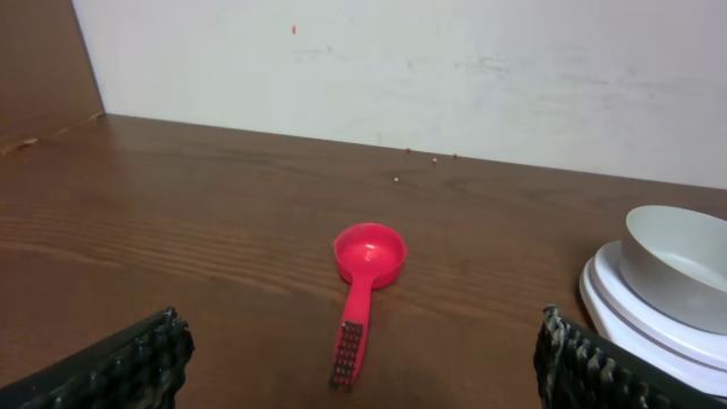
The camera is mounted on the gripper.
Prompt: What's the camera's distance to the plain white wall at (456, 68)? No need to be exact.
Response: 54cm

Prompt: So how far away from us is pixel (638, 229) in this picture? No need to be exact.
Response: 32cm

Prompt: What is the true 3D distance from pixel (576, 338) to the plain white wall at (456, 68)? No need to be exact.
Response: 51cm

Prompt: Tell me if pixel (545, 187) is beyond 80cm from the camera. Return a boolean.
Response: false

